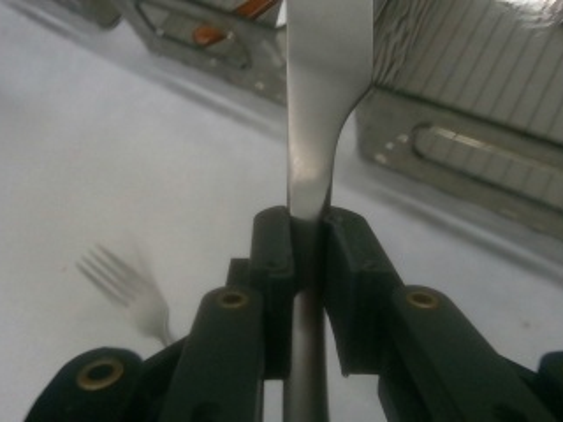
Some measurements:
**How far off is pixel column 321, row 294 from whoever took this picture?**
The depth is 8.7 cm.

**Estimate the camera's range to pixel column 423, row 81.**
Depth: 23.6 cm.

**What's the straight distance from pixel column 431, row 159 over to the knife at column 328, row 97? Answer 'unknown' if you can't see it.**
Somewhere around 12.5 cm.

